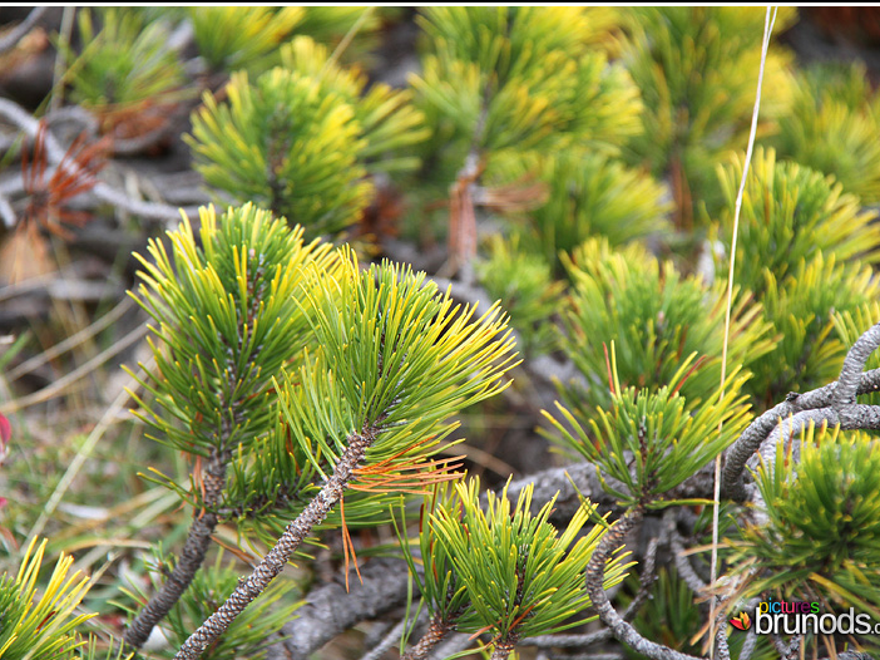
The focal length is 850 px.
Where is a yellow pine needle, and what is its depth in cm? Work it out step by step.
Pixel: (350, 546)
Edges: (340, 496), (349, 591)
Size in pixels = sqrt((349 - 340)^2 + (591 - 496)^2) = 95 px
True size: about 3.5 cm
Depth = focal length * true size / size in pixels = 850 * 3.5 / 95 = 31.3 cm
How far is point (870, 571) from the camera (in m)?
0.27
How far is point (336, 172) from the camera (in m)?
0.43
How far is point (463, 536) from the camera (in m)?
0.30
